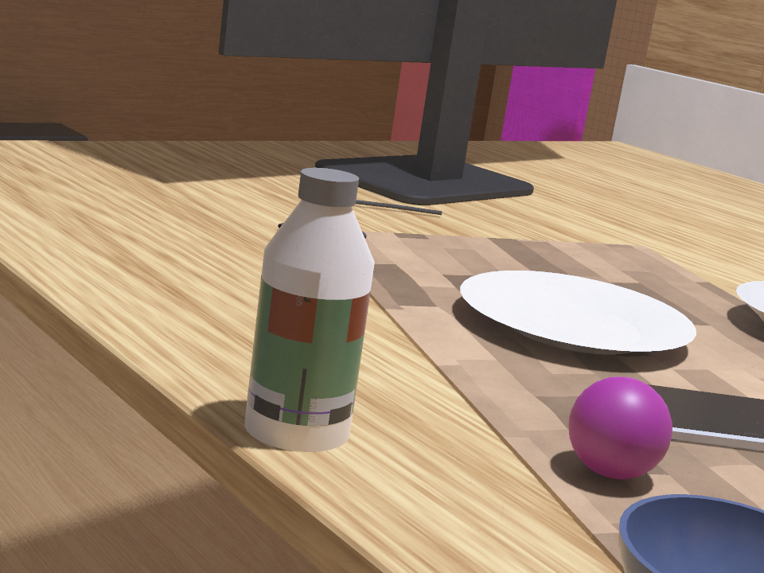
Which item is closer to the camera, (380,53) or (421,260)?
(421,260)

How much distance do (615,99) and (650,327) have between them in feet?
12.365

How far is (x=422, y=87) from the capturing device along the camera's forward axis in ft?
7.703

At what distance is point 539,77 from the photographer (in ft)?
12.059

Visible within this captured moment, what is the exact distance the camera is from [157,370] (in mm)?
673

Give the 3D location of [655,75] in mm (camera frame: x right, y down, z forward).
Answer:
(423, -327, 1758)

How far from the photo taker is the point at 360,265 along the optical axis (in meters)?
0.579

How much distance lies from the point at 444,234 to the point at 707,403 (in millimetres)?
413

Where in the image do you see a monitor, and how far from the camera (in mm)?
(451, 75), 1235 mm

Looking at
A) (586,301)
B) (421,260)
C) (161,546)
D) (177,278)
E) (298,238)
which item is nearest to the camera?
(298,238)

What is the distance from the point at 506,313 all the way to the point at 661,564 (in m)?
0.360

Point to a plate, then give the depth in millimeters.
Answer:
(578, 312), 880 millimeters

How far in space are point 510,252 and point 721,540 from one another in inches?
21.50

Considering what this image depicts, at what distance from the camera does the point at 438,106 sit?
124.3cm

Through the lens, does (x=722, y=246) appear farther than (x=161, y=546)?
No

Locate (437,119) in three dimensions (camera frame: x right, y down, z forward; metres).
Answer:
(0.061, -0.183, 1.246)

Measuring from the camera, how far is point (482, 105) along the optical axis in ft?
16.616

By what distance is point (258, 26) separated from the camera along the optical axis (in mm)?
1063

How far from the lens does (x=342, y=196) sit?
0.572m
